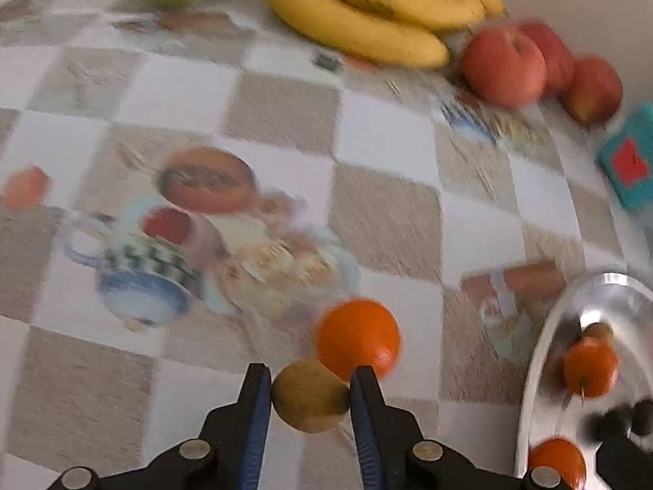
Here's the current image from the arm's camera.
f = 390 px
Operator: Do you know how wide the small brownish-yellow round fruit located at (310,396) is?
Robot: 0.025m wide.
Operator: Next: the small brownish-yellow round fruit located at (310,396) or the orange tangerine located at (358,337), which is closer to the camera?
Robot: The small brownish-yellow round fruit, I think.
